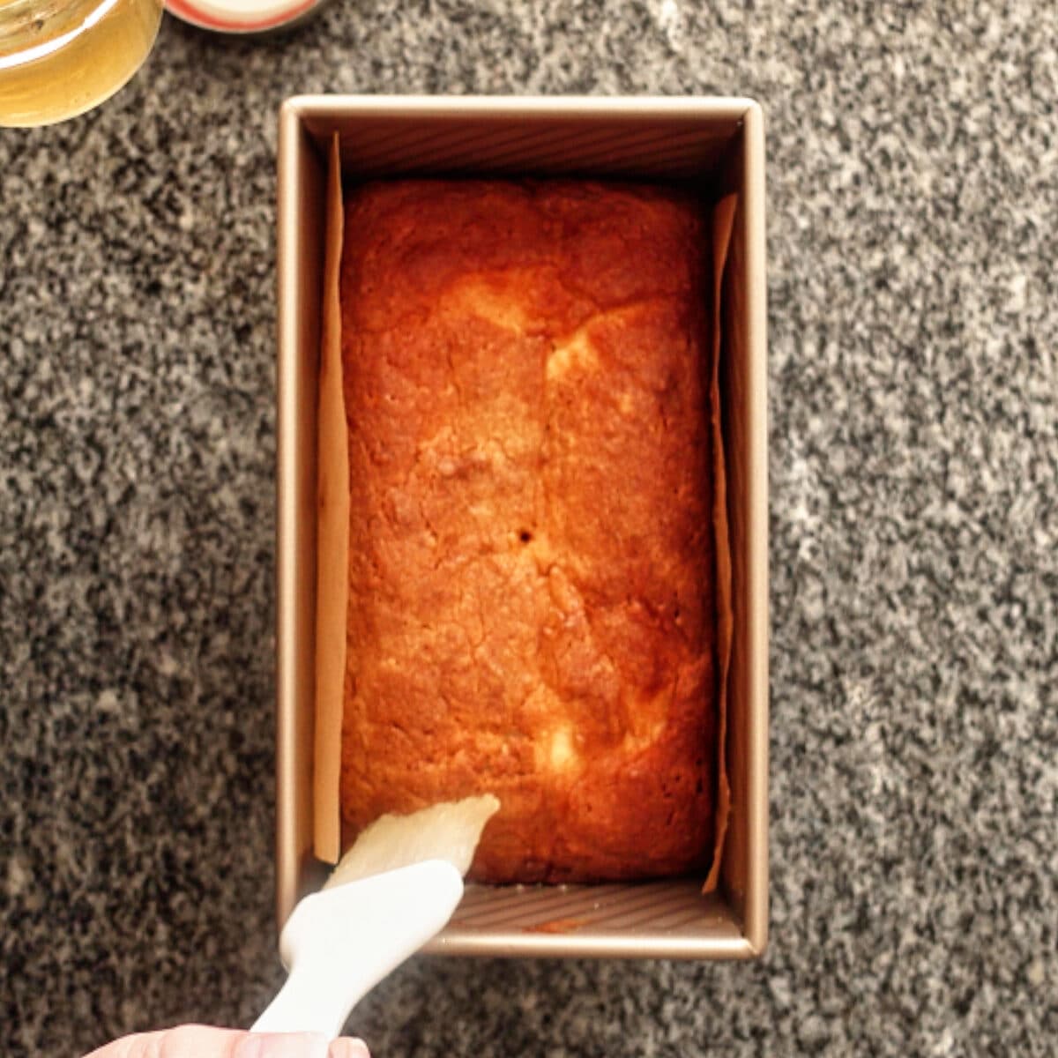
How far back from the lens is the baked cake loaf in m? 0.599 m.
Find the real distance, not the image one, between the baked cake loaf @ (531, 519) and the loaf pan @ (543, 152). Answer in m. 0.112 m.
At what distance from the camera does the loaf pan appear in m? 0.604 m.
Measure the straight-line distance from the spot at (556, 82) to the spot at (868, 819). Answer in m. 0.280 m.
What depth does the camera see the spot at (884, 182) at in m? 0.697 m.
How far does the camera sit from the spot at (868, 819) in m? 0.689 m.
